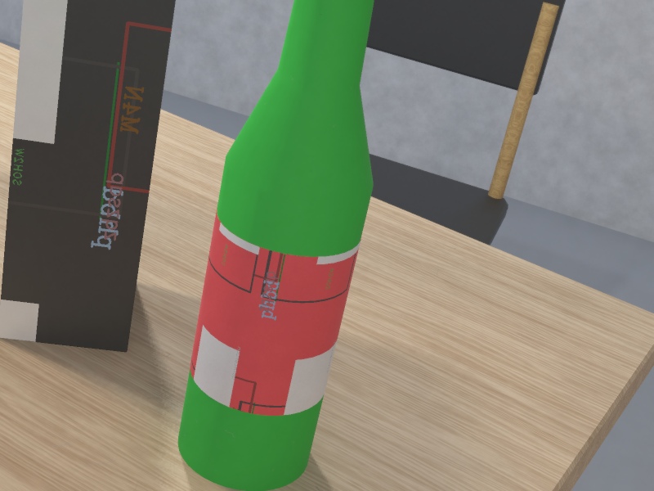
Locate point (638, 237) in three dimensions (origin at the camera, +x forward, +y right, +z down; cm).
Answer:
(318.2, 92.9, -2.3)

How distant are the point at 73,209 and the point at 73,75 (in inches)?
2.56

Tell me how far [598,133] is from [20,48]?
2.821m

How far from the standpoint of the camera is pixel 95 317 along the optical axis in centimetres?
52.3

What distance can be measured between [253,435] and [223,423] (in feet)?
0.045

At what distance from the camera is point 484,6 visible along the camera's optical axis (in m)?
1.845

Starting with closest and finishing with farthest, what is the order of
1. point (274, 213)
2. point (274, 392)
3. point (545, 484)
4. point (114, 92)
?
point (274, 213), point (274, 392), point (114, 92), point (545, 484)

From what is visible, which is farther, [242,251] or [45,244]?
[45,244]

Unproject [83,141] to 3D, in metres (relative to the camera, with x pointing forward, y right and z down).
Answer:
(0.481, -0.110, -0.047)

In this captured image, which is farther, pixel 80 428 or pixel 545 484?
pixel 545 484

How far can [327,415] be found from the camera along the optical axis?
52.0cm

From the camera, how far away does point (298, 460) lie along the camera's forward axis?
46.5cm

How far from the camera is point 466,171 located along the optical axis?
10.777 ft

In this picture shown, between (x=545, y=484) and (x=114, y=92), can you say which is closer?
(x=114, y=92)

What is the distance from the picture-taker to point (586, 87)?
3.076 metres

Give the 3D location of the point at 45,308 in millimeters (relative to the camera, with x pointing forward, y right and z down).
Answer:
(518, -137, 30)

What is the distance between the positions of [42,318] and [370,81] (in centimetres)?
282.7

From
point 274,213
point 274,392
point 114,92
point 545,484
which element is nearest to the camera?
point 274,213

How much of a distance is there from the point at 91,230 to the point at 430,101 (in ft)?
9.208

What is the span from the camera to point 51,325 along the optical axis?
522 mm

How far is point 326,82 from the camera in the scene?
0.393 metres

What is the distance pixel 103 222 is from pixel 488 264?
0.303 m

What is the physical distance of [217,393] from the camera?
17.38 inches
